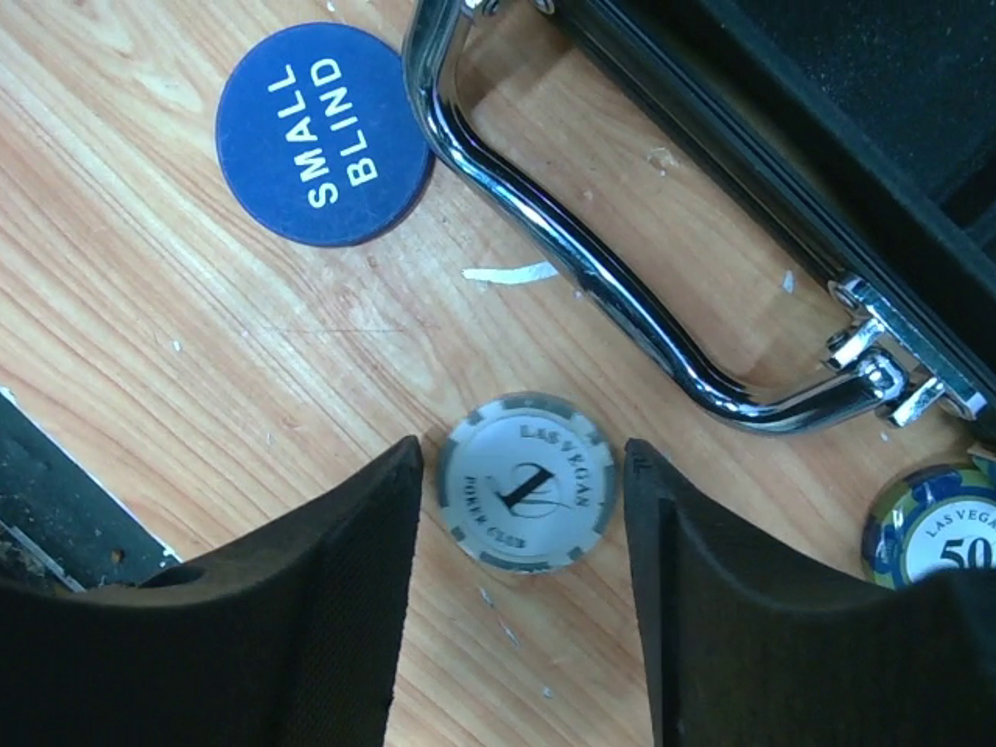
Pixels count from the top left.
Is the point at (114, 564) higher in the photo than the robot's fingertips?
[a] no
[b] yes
a

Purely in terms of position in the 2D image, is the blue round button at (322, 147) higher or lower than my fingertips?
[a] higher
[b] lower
a

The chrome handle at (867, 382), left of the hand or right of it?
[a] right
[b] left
a

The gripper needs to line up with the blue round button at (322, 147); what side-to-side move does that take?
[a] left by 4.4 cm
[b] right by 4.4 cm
a

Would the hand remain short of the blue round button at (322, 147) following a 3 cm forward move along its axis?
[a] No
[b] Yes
b

